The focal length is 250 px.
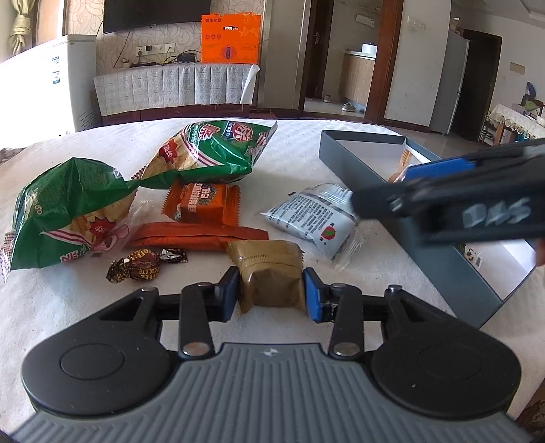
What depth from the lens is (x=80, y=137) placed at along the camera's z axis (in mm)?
396

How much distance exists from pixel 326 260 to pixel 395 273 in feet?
0.202

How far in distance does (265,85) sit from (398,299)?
7.627ft

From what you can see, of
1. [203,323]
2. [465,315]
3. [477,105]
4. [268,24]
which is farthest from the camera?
[477,105]

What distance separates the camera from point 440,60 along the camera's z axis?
7.197 feet

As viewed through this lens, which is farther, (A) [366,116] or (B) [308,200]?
(A) [366,116]

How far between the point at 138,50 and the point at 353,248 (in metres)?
2.354

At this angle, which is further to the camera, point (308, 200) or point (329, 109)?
point (329, 109)

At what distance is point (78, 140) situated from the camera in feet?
1.241

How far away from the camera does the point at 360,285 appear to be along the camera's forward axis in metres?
0.179

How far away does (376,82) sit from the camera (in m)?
2.430

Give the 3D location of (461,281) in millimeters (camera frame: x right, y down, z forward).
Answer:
(145, 53, 150)

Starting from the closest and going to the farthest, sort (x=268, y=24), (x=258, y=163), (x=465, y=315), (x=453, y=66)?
1. (x=465, y=315)
2. (x=258, y=163)
3. (x=268, y=24)
4. (x=453, y=66)

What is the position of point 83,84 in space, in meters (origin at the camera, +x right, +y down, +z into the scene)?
(-1.419, -0.963, 1.314)

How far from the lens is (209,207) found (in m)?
0.211

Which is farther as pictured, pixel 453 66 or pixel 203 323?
pixel 453 66

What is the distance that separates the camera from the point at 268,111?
218.4 cm

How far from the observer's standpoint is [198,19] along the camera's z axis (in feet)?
5.122

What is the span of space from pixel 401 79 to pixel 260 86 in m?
1.620

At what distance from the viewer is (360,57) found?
2.818m

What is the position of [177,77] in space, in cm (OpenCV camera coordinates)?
(-67.1, -95.9, 152.6)

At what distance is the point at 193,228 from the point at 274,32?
2250 mm

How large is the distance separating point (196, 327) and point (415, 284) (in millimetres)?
182
